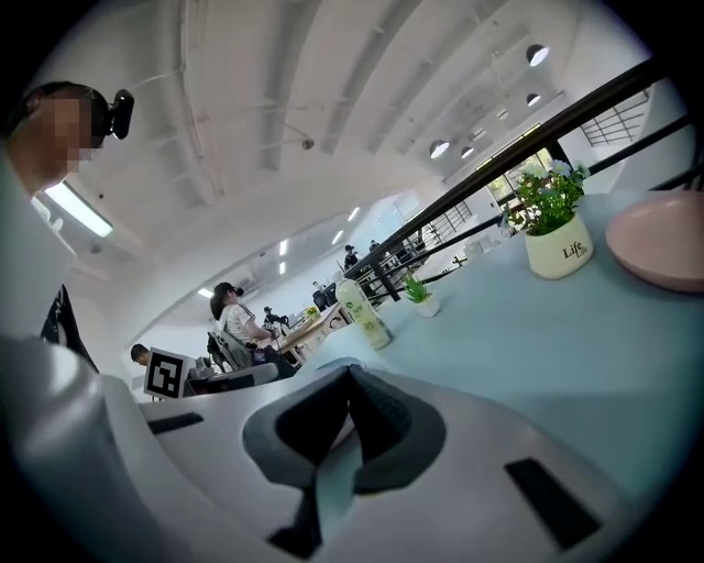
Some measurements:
[request] Tell me which of point column 277, row 175 and point column 385, row 147 is more distant from the lens. Reply in plain English.
[reply] Given point column 277, row 175 and point column 385, row 147, the farther one from the lens is point column 385, row 147.
[request] How far does the camera sit from point column 492, row 232? (in meters) Round it. Reply in plain English.
[reply] From where the picture was taken, point column 492, row 232 is about 5.1 meters away.
[request] For point column 197, row 267 and point column 393, row 344, which is farther from the camera? Reply in plain English.
[reply] Between point column 197, row 267 and point column 393, row 344, the more distant from the lens is point column 197, row 267.
[request] 2 meters — is point column 293, row 183 closer than that to the camera?
[reply] Nope.
